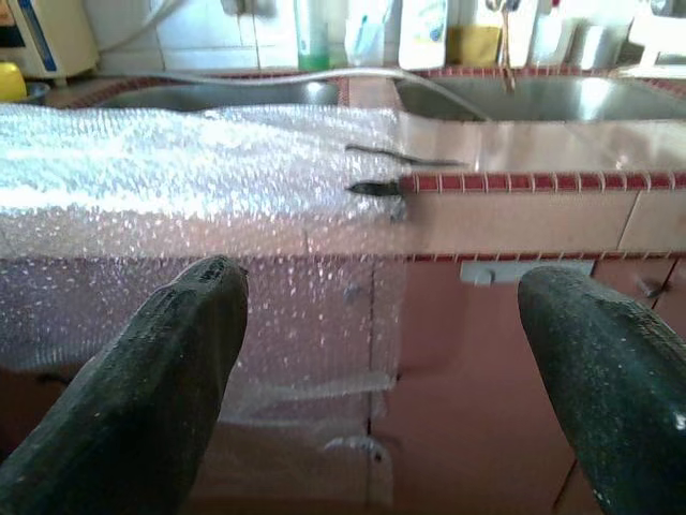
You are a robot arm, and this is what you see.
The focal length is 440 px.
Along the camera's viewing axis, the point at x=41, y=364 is 533 mm out.
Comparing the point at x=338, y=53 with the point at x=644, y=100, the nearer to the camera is the point at x=644, y=100.
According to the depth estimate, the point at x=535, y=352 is 94 mm from the camera.
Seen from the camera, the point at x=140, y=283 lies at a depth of 430 mm.
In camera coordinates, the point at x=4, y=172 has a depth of 382 mm.
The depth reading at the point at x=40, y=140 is 420 mm.
